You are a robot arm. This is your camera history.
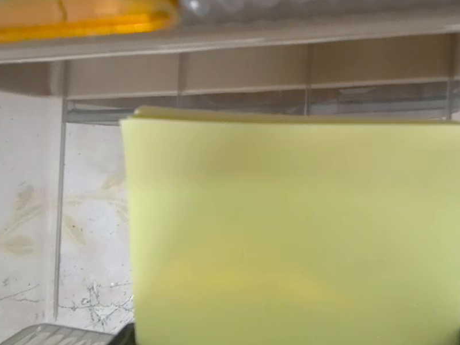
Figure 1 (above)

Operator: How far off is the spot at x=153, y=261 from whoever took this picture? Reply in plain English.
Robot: That's 96 mm.
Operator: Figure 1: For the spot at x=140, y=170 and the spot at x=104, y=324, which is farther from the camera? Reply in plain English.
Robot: The farther one is the spot at x=104, y=324.
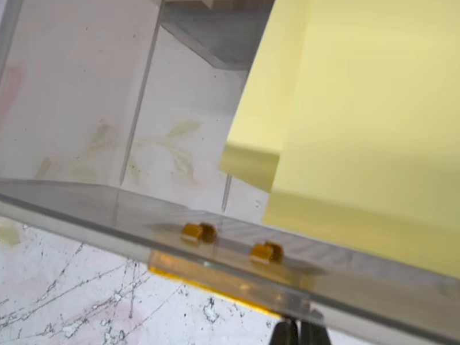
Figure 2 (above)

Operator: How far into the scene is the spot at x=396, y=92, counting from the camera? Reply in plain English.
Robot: It's 105 mm away.
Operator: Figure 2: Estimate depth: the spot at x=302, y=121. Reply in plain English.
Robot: Close to 117 mm.
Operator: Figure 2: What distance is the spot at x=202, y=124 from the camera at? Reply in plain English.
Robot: Approximately 275 mm.
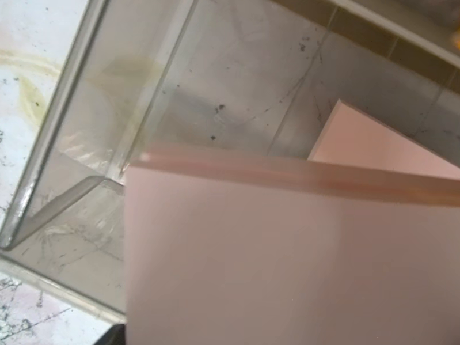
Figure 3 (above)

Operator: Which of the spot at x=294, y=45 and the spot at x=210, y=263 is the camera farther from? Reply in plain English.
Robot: The spot at x=294, y=45 is further away.
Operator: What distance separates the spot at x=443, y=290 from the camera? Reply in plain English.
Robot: Roughly 78 mm.
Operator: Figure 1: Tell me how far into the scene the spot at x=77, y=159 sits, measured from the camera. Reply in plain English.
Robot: Around 290 mm.
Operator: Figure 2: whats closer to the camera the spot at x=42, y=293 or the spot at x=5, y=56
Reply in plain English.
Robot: Closer: the spot at x=5, y=56
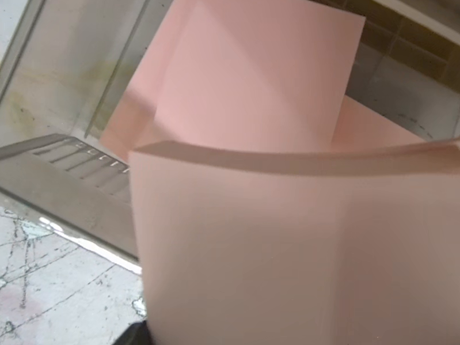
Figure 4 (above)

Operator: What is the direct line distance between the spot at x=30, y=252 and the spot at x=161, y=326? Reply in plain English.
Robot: 148 mm or so.
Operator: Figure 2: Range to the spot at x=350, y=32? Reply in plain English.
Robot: About 114 mm.
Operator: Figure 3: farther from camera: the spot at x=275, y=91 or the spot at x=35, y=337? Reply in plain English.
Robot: My answer is the spot at x=35, y=337.
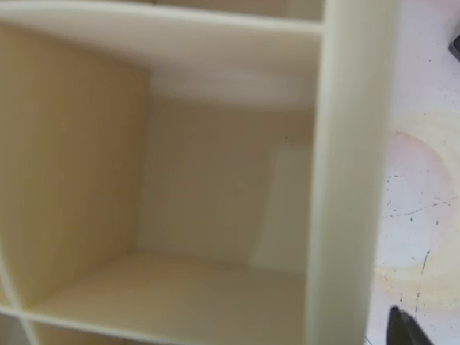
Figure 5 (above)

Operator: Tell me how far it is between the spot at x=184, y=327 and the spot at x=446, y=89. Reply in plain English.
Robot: 281 mm or so.
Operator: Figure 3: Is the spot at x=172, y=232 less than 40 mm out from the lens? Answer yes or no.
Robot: No
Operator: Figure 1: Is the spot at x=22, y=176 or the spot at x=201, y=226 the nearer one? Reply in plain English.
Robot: Closer: the spot at x=201, y=226
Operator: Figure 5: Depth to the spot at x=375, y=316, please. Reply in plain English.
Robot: The camera is 320 mm from the spot at x=375, y=316.
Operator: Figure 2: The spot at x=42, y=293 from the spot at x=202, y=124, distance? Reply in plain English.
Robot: 163 mm
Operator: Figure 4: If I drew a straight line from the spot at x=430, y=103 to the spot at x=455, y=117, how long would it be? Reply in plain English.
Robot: Roughly 16 mm in a straight line.
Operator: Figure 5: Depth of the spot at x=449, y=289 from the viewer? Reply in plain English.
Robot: About 300 mm from the camera.
